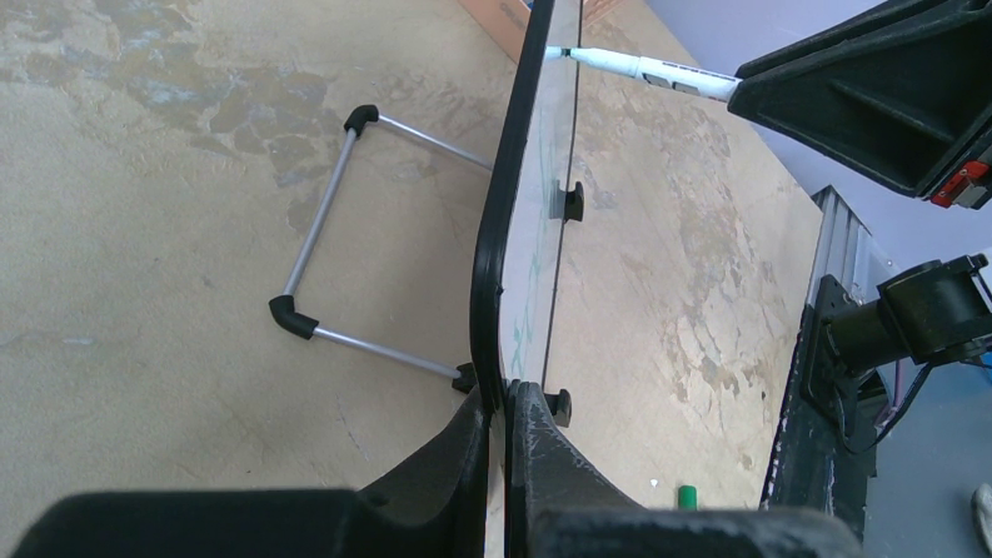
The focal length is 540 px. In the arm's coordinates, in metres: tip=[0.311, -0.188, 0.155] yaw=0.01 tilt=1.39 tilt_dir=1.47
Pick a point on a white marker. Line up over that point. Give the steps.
White marker: at (691, 80)
Spot straight below the gripper: (363, 487)
Gap right in the picture ≈ 0.061 m
Gap up in the picture ≈ 0.137 m
Picture right, in the arm's axes = (cos(yaw), sin(yaw)) = (cos(0.01), sin(0.01)) = (1.000, 0.010)
Picture up, in the arm's axes = (-sin(yaw), cos(yaw)) = (-0.010, 1.000)
Move = gap right × picture right + gap up × picture up = 0.061 × (1.000, 0.010) + 0.137 × (-0.010, 1.000) = (0.060, 0.138) m
Goal = tip + move = (0.311, -0.188) + (0.060, 0.138) = (0.371, -0.050) m
Distance to move = √(0.060² + 0.138²) = 0.150 m
Lined up to begin with (within 0.02 m)? 0.150 ≥ 0.02, so no
